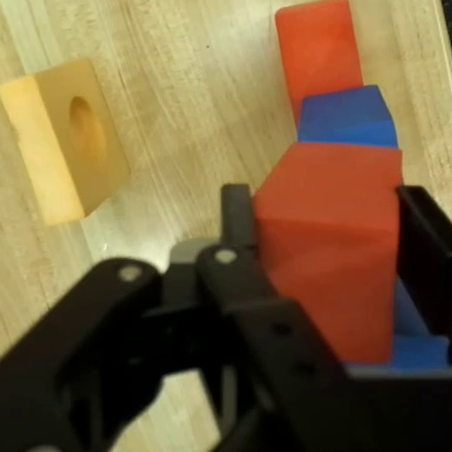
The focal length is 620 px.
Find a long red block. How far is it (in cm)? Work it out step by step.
Pixel: (316, 33)
Edges: (283, 66), (358, 51)
Apparent span = √((358 − 283)² + (66 − 51)²) = 76 px
True span ≈ 3.7 cm
Distance = focal length × true span / apparent span = 620 × 3.7 / 76 = 30.2 cm
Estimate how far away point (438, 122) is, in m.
0.34
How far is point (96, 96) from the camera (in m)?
0.36
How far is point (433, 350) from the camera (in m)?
0.16
